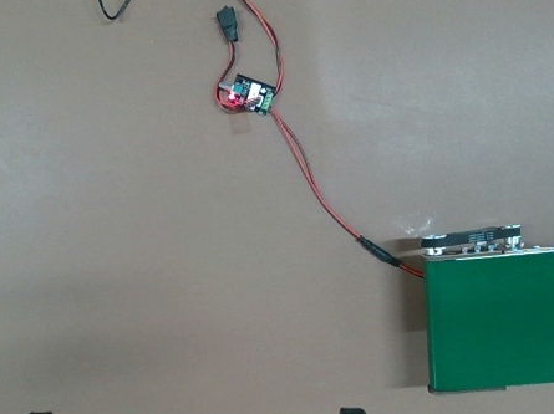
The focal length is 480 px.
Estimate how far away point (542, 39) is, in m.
0.56
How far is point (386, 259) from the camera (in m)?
0.59
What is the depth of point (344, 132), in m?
0.58
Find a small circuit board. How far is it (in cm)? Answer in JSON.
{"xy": [249, 93], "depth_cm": 56.5}
